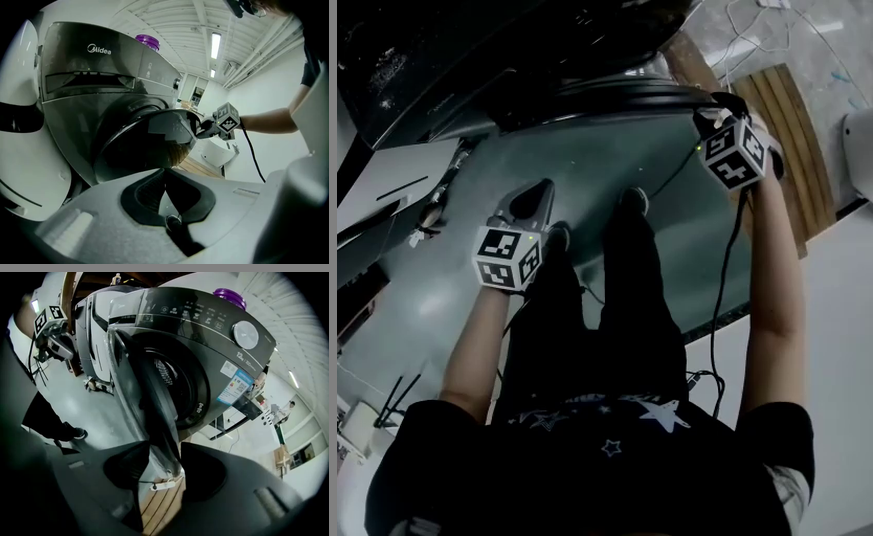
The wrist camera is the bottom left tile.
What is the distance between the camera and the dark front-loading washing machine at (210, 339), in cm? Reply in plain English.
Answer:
The depth of the dark front-loading washing machine at (210, 339) is 13.0 cm.
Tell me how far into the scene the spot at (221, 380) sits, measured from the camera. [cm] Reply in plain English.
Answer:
From where the picture was taken, the spot at (221, 380) is about 17.7 cm away.
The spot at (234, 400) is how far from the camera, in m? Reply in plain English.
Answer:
From the lens, the spot at (234, 400) is about 0.196 m away.
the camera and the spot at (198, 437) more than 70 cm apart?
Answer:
Yes.
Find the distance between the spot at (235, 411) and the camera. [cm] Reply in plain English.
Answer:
The range from the camera to the spot at (235, 411) is 134.9 cm.
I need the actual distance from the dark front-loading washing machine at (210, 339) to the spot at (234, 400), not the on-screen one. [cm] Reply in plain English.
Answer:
Taking depth into account, the dark front-loading washing machine at (210, 339) and the spot at (234, 400) are 18.7 cm apart.
